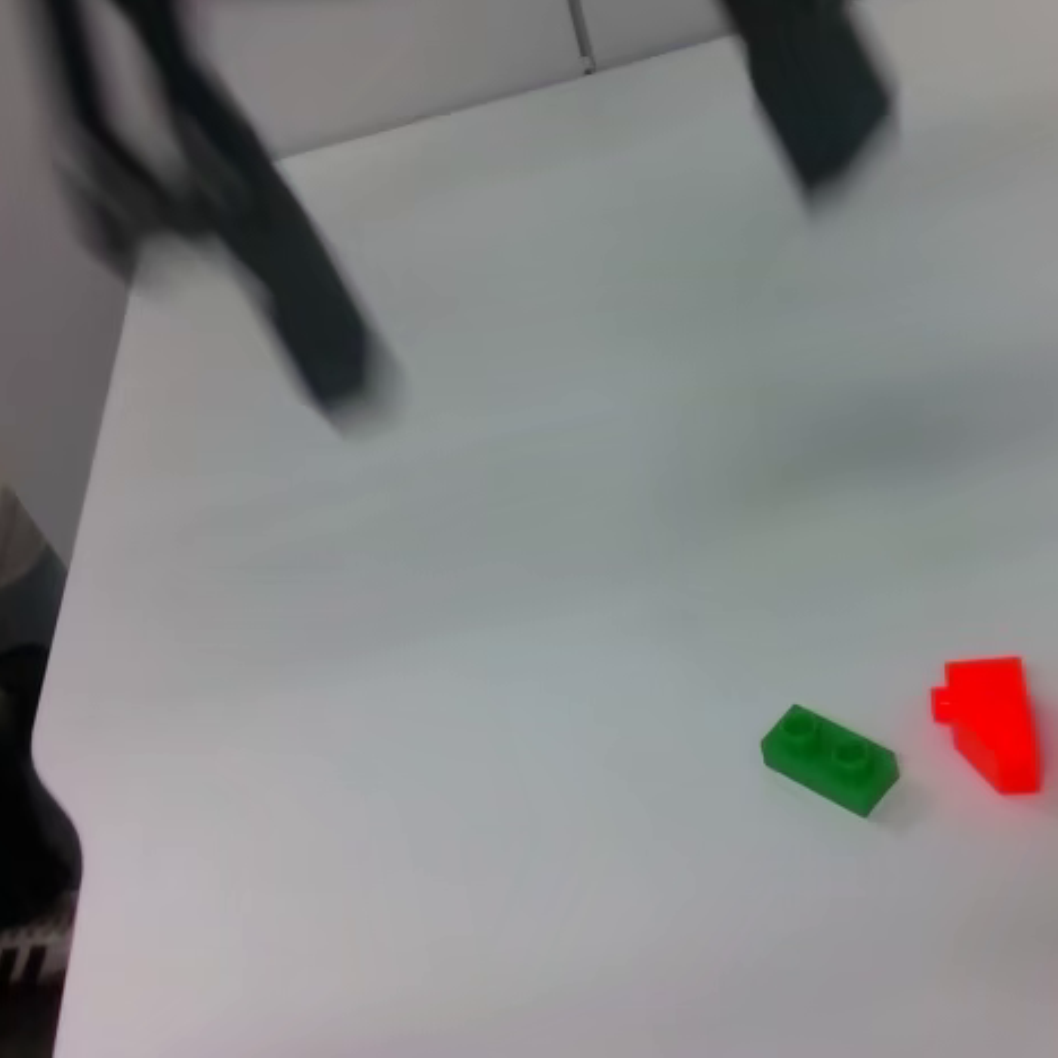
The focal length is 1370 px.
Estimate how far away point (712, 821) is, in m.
0.344
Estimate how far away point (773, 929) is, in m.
0.317
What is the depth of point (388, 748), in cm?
38.6
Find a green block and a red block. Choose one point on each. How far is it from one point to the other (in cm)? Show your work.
Green block: at (828, 755), depth ≈ 34.0 cm
Red block: at (997, 728), depth ≈ 33.0 cm
Gap across the image ≈ 4.0 cm
Depth gap = 34.0 − 33.0 = 1.0 cm
Straight-line distance = √(gap across the image² + depth gap²) = √(4.0² + 1.0²) = 4.1 cm
